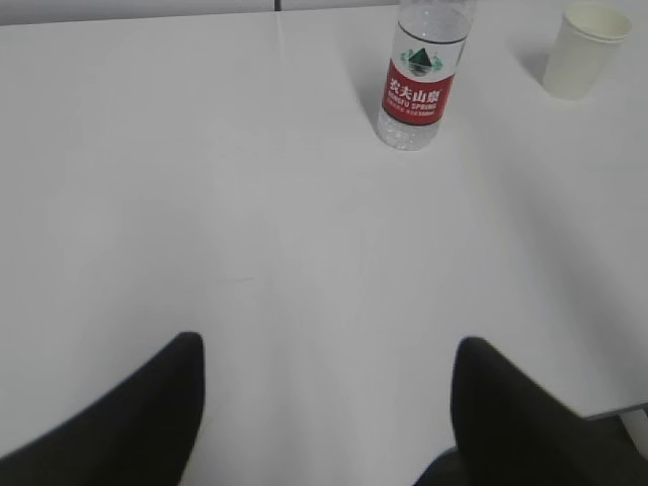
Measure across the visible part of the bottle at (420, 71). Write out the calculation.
Actual span: about 5.6 cm
Endpoints: (389, 65), (453, 78)
Span in the image = sqrt((453 - 389)^2 + (78 - 65)^2) = 65 px
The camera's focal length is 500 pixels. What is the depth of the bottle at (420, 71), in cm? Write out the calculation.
Distance = focal length * actual span / span in the image = 500 * 5.6 / 65 = 43.1 cm
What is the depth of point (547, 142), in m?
0.497
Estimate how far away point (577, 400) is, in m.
0.328
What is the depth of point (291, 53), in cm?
56.9
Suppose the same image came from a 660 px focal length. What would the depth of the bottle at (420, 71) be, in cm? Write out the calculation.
Distance = focal length * actual span / span in the image = 660 * 5.6 / 65 = 56.9 cm
